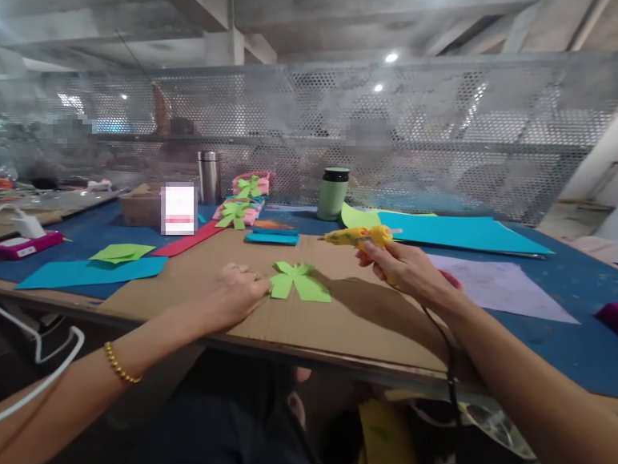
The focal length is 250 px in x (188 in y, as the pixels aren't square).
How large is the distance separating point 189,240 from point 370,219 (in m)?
0.480

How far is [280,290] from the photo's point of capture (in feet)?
1.274

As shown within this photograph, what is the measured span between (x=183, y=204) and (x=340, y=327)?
468 mm

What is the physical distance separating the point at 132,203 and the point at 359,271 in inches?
21.28

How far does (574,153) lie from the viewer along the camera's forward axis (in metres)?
0.705

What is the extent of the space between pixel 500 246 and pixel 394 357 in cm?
45.1

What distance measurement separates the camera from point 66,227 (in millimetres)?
527

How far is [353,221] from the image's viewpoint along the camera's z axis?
0.693m

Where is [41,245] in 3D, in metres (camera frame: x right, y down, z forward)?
(-0.533, 0.037, 0.417)

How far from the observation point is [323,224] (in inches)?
27.23

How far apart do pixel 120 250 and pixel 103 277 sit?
106 mm

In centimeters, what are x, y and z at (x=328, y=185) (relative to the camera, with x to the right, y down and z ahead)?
(4.8, -16.4, 67.1)

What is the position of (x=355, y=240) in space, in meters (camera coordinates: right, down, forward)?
(0.064, 0.016, 0.377)

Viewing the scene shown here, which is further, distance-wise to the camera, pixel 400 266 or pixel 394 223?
pixel 394 223

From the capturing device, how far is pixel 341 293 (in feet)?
1.322

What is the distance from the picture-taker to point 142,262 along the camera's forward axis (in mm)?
418

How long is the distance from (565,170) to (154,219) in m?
1.047

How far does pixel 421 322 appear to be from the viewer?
35.6cm

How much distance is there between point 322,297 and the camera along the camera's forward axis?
38.9 cm
